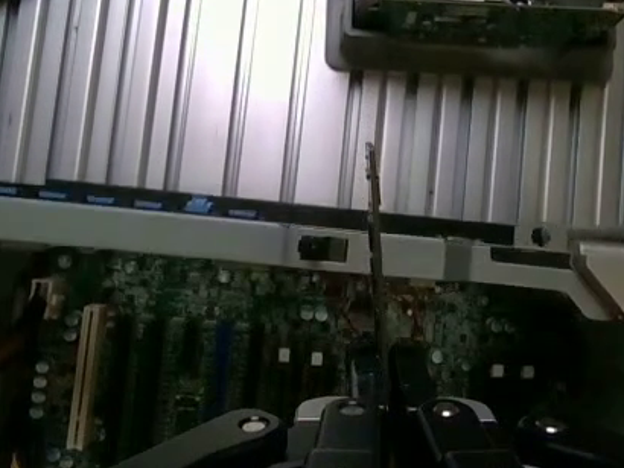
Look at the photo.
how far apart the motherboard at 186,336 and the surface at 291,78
7.3 in

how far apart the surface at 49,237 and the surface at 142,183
6.7 in

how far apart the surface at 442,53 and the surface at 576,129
4.5 in

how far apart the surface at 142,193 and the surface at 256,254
7.1 in

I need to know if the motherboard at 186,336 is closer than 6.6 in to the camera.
No

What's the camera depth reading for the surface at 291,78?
16.1 in

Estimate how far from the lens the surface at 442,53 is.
15.5 in

